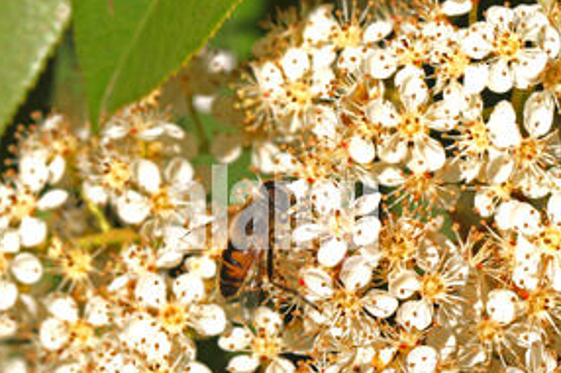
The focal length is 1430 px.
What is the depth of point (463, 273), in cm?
13.4
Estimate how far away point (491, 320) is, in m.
0.14
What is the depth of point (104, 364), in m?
0.14
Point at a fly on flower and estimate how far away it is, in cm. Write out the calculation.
Position in the image: (255, 242)
Opposite edges: (236, 297), (275, 181)
Apparent span = sqrt((275 - 236)^2 + (297 - 181)^2) = 122 px
Actual span ≈ 1.2 cm
Depth = focal length * actual span / apparent span = 1430 * 1.2 / 122 = 14.1 cm
